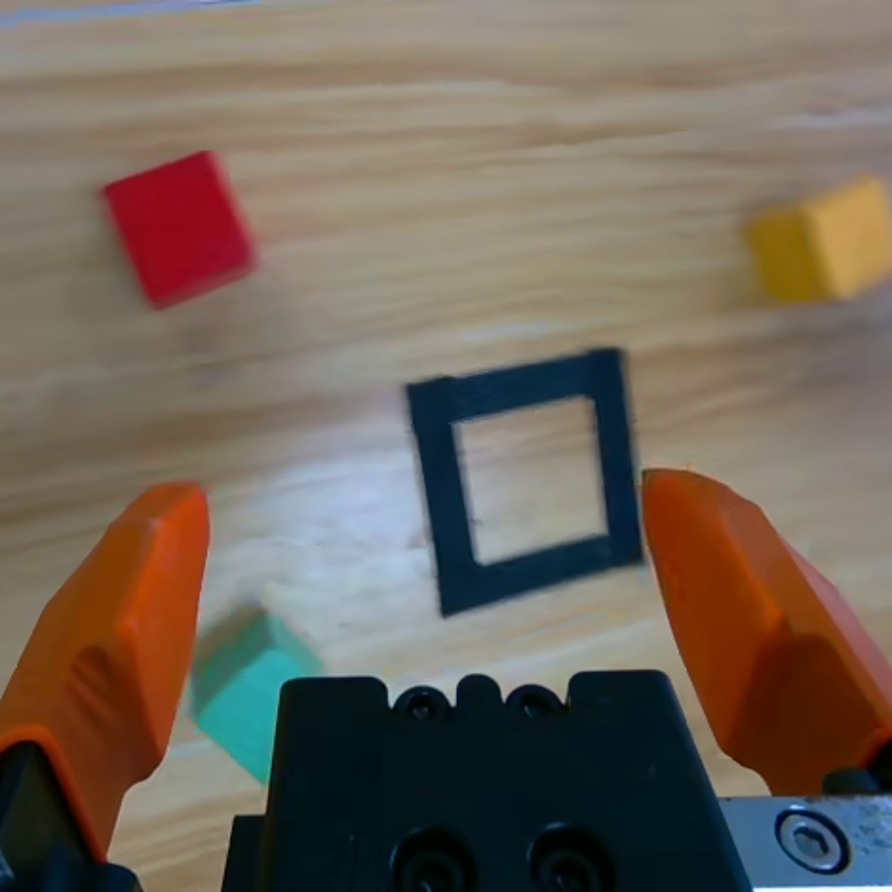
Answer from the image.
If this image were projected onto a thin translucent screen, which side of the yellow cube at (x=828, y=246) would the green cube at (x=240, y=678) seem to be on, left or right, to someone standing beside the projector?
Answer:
left
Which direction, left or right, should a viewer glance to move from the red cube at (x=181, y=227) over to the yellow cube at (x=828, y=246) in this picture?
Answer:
right
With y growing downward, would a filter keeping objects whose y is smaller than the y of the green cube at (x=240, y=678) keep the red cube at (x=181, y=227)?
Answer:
yes
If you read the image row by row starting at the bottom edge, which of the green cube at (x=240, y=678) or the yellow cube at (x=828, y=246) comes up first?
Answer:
the green cube
